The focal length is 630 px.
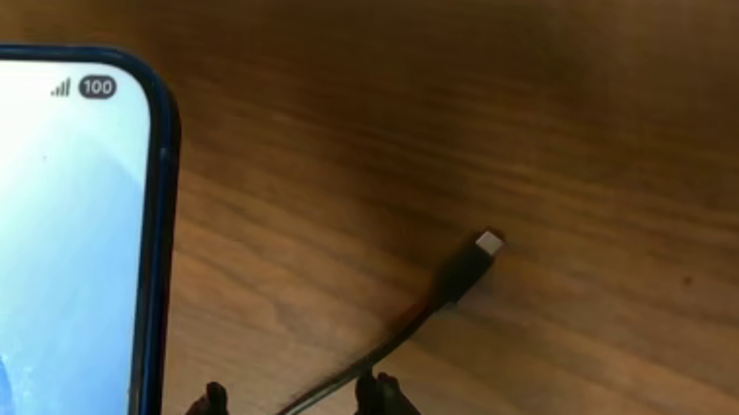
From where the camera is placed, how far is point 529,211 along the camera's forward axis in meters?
0.249

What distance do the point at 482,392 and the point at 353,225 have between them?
0.080m

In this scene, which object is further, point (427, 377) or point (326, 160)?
point (326, 160)

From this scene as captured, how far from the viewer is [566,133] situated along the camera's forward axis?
252 mm

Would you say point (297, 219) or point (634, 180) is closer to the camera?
point (634, 180)

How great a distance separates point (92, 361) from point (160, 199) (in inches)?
0.87

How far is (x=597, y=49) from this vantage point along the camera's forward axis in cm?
25.6

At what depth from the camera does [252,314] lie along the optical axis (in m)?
0.262

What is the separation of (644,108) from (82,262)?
0.223 m

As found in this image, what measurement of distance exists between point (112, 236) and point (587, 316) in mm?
198

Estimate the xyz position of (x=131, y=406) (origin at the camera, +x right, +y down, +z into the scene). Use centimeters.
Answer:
(-2.9, 2.4, 7.4)

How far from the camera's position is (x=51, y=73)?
8.1 centimetres

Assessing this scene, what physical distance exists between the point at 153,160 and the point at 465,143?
0.628ft

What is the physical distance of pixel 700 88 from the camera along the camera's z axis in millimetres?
247

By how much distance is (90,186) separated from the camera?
0.078 metres

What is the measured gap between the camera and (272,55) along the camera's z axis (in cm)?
28.3

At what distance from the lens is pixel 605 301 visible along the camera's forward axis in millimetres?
238

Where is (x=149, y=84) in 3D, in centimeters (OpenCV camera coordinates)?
(-3.0, -1.7, 8.2)

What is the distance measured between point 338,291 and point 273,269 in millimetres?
29

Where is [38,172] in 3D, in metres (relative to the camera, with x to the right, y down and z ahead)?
(-0.044, -0.005, 0.078)

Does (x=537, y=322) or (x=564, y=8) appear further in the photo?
(x=564, y=8)
